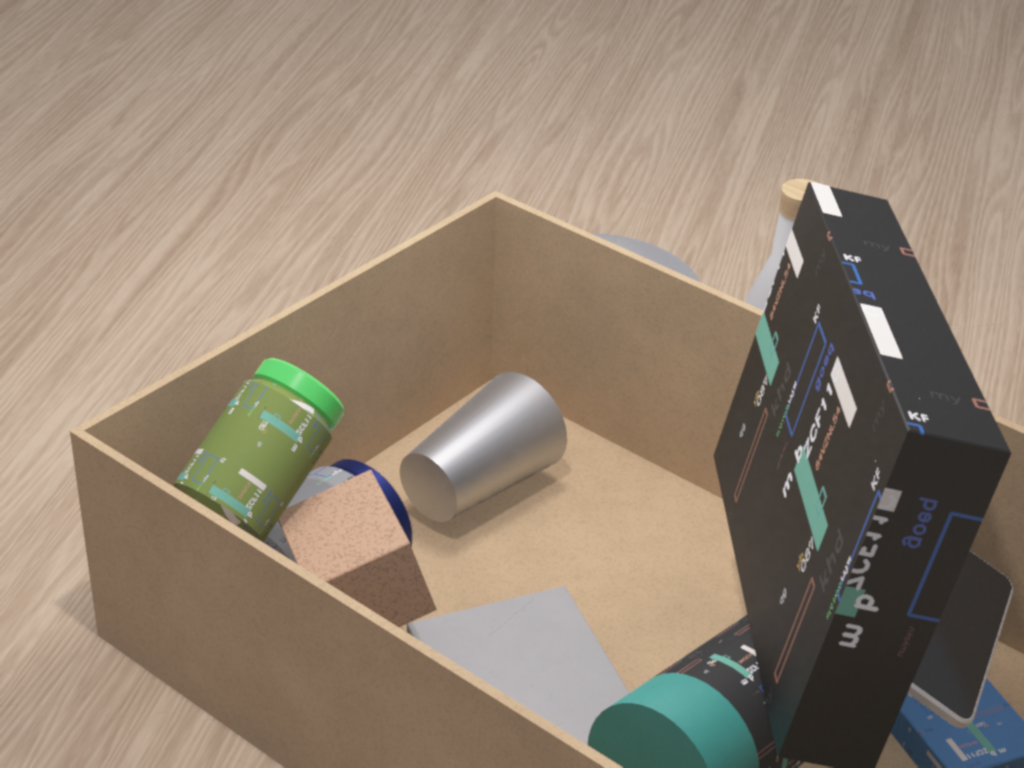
**Question:** How far from the camera would you say pixel (342, 457) is?
**Answer:** ~1.4 meters

**Question:** Would the jar near (262, 447) be more than 0.55 meters from the camera in this shot? (Y/N)
**Answer:** Y

**Question:** Is the camera closer to the box near (359, 549) than to the cup near (485, 448)? (Y/N)
**Answer:** Y

**Question:** Which is further into the scene, pixel (700, 427) or pixel (393, 700)?
**Answer:** Pixel (700, 427)

**Question:** Pixel (28, 322) and pixel (949, 650): which is further from the camera?
**Answer:** Pixel (28, 322)

**Question:** From this vantage point, how far off is pixel (59, 734)?
**Answer:** ~1.2 meters

**Question:** Please tell me the depth of pixel (554, 391) as seen from the camera.
**Answer:** ~1.4 meters

**Question:** how far apart the box near (359, 549) and pixel (393, 700)
**Answer:** ~0.1 meters

